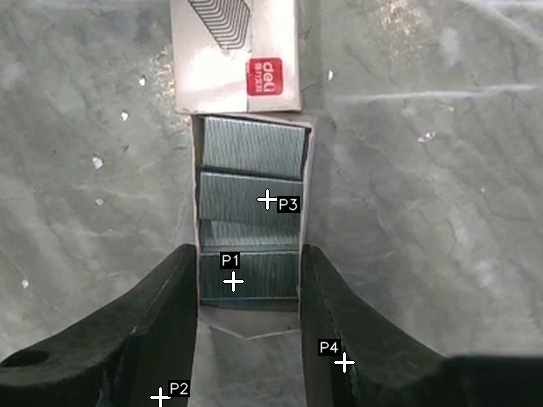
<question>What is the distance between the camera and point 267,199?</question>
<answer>~142 mm.</answer>
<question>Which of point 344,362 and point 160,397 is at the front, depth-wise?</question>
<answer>Point 344,362.</answer>
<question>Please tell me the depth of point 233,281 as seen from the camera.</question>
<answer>~146 mm.</answer>
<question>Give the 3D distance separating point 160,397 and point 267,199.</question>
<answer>~61 mm.</answer>
